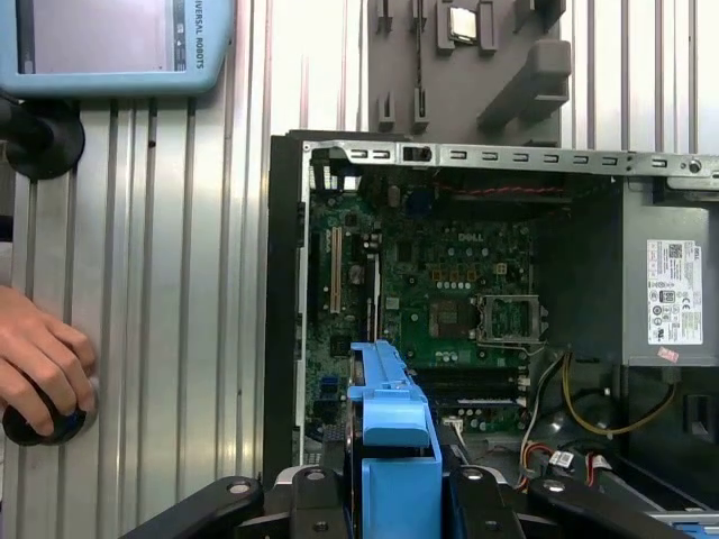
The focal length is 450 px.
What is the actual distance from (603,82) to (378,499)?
1.789 feet

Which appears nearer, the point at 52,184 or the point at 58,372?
the point at 58,372

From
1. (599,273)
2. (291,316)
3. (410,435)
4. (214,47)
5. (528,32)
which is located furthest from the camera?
(528,32)

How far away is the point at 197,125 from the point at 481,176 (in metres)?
0.31

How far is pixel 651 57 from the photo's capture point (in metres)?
0.50

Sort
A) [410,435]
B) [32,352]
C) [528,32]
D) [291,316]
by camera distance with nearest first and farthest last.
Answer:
1. [410,435]
2. [291,316]
3. [32,352]
4. [528,32]

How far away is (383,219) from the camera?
459mm

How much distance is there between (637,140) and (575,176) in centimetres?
25.0

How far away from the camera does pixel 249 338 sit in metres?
0.47

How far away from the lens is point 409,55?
0.48 meters

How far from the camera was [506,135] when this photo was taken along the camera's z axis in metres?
0.48

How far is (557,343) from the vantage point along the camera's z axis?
0.42m

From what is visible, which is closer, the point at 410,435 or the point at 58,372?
the point at 410,435

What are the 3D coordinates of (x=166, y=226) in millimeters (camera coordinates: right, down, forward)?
(-199, -51, 467)

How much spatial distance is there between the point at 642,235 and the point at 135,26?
19.62 inches

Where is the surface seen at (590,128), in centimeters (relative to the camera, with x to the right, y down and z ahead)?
(26.2, -16.4, 49.6)

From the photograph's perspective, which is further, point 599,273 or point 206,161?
point 206,161

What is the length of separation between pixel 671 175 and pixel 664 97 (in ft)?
0.85

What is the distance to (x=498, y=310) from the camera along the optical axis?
1.501 ft

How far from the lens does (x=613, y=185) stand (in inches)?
13.34

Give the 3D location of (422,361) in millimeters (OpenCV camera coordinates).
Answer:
(68, 89, 457)

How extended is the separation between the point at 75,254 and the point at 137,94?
0.578ft

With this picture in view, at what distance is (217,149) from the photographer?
1.549 ft
